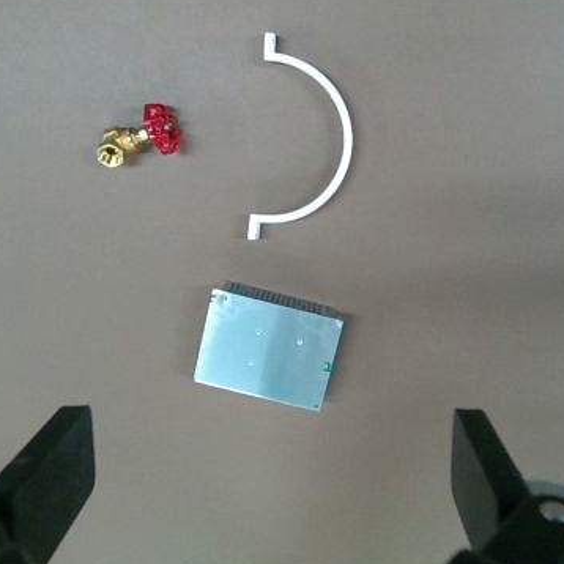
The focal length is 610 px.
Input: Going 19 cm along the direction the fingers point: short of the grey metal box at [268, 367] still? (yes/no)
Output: Yes
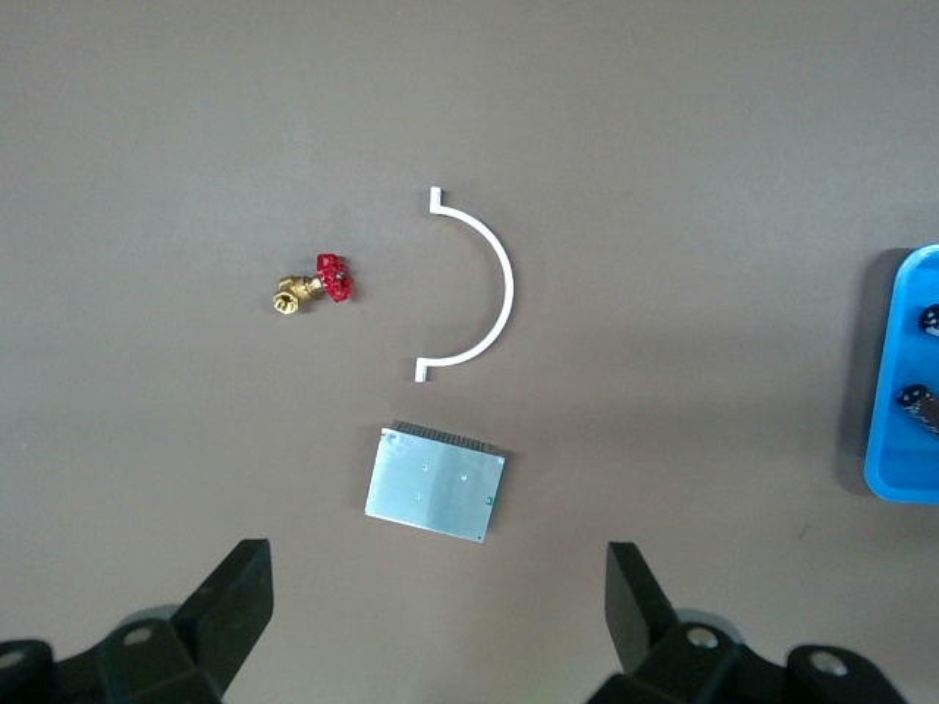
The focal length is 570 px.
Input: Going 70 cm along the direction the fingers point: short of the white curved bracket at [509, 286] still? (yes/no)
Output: No
